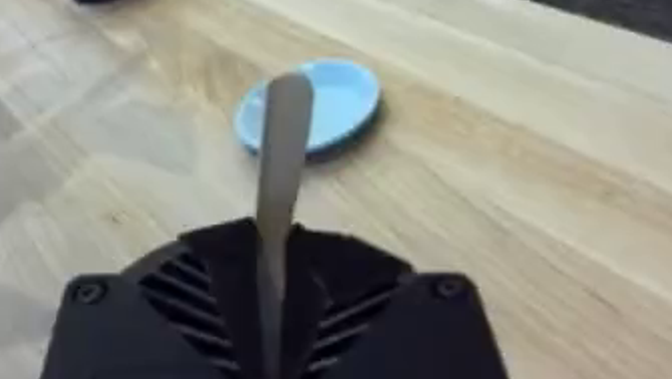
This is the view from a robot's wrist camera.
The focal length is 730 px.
- measured depth of the spot at (388, 283) (m): 0.170
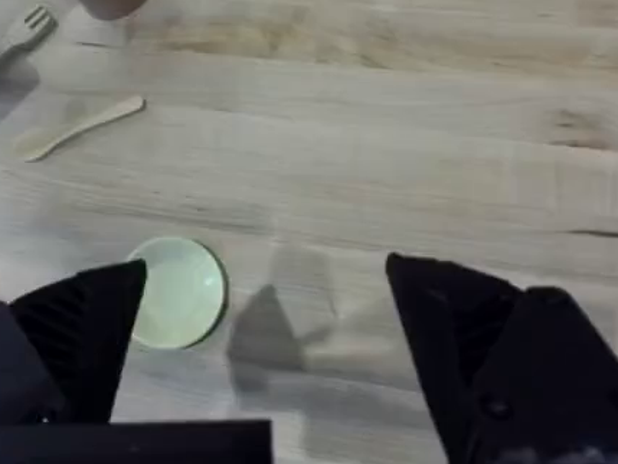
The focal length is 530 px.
- measured depth of the spot at (29, 284) (m): 0.381
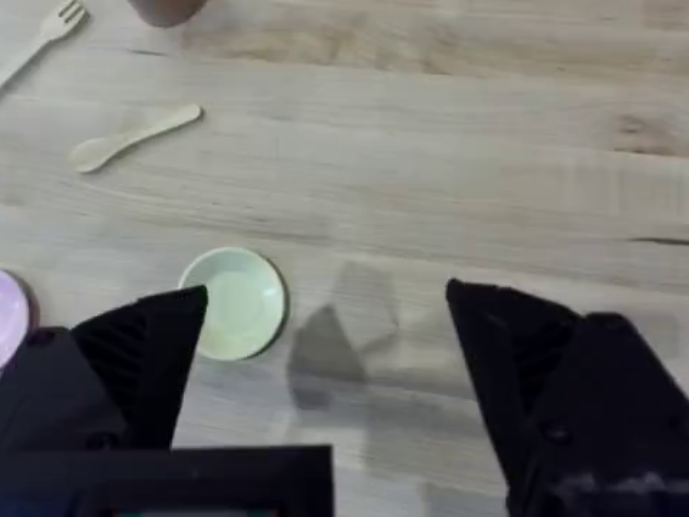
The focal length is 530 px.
- measured depth of the spot at (7, 293) (m): 0.388
